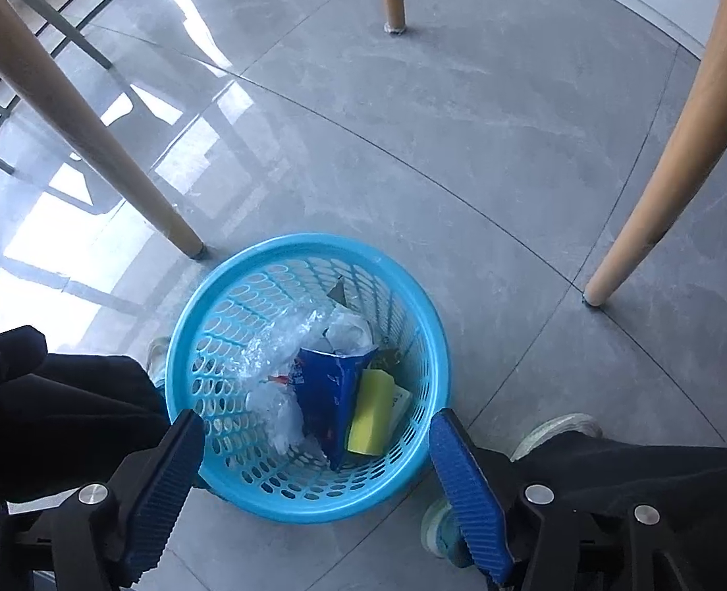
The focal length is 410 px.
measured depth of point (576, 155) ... 63.9 centimetres
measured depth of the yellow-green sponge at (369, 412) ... 41.3 centimetres
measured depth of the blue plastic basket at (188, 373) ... 38.6 centimetres
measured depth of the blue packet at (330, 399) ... 44.3 centimetres
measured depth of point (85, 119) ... 30.6 centimetres
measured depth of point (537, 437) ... 51.3 centimetres
